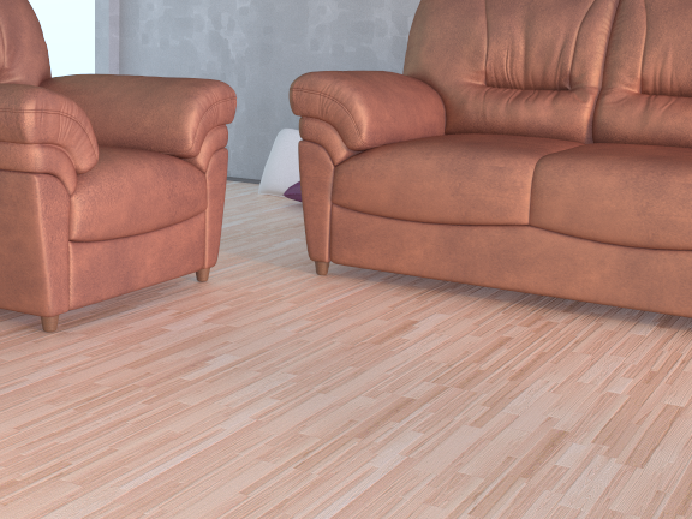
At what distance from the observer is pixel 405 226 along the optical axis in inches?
129

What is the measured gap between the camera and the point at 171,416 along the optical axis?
7.03 ft

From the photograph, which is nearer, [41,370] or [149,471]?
[149,471]

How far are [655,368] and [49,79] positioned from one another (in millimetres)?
2076

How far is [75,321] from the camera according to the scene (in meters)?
2.79

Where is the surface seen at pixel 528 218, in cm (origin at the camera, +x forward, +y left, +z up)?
(311, -52, 12)

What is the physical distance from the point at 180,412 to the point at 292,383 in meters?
0.31

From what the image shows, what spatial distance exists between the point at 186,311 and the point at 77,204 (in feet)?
1.55

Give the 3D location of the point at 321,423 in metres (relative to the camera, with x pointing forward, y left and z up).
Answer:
(2.15, 0.05, -0.33)

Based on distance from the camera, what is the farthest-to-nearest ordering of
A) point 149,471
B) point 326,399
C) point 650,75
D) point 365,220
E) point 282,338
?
1. point 650,75
2. point 365,220
3. point 282,338
4. point 326,399
5. point 149,471

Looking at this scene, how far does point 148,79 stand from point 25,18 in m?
0.47

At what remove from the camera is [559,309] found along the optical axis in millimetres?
3178

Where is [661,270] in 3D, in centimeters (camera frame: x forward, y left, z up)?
(296, -85, -3)

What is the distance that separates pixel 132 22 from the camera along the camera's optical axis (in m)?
5.74

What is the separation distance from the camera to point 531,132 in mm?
3660

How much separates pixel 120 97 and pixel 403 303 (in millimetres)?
1058

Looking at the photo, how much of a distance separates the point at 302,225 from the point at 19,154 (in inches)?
77.2

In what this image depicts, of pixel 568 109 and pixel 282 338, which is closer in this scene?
pixel 282 338

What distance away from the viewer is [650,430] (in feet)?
7.27

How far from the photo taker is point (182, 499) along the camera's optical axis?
1.77 m

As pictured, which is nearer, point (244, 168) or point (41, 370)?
point (41, 370)

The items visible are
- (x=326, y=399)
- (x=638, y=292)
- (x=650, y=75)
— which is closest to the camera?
(x=326, y=399)

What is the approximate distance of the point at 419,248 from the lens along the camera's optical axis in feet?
10.7
